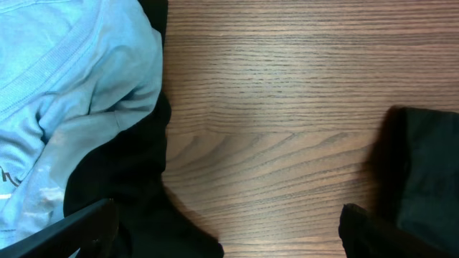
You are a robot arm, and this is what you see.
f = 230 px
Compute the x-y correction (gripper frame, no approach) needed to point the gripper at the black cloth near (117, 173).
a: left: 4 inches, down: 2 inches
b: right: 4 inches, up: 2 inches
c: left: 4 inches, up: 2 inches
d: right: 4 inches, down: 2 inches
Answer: a
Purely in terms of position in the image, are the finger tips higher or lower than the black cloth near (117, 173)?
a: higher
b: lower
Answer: b
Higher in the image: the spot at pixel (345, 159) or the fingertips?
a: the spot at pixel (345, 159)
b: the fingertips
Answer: a
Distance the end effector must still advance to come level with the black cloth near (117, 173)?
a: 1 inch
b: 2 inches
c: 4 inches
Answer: c
